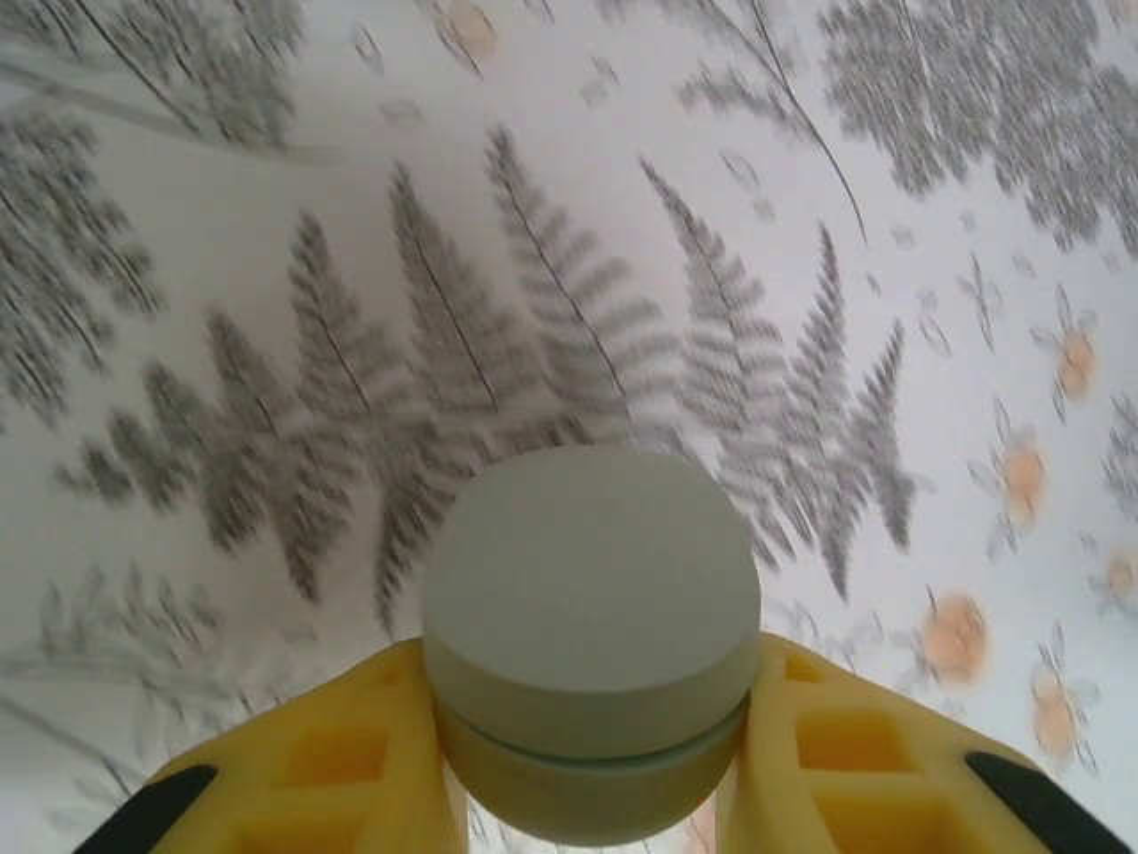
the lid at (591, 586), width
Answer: 3.6 centimeters
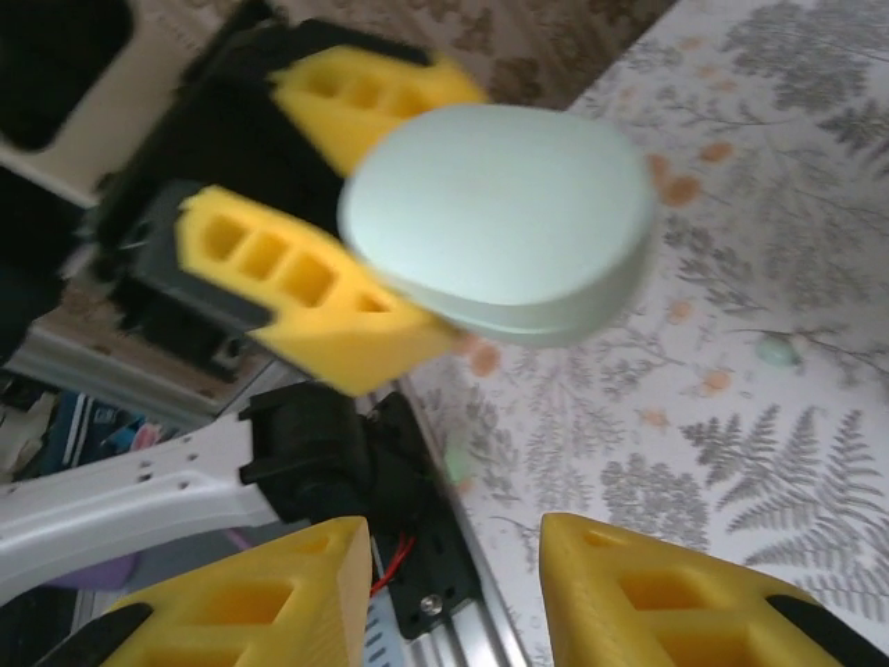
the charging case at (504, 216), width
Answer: 4.1 centimeters
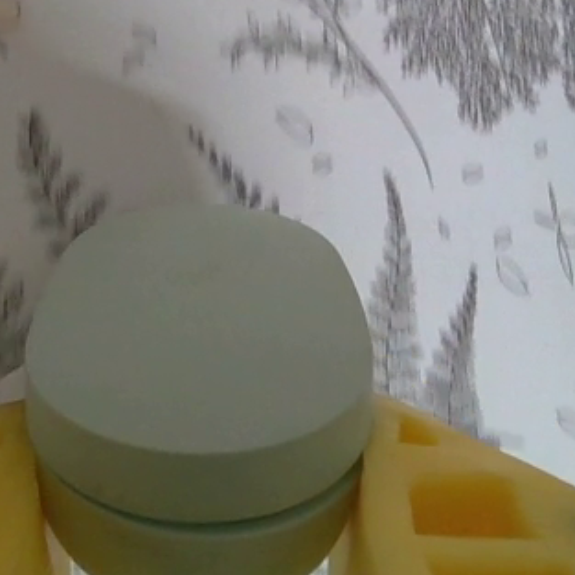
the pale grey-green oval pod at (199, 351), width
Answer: 3.6 centimeters
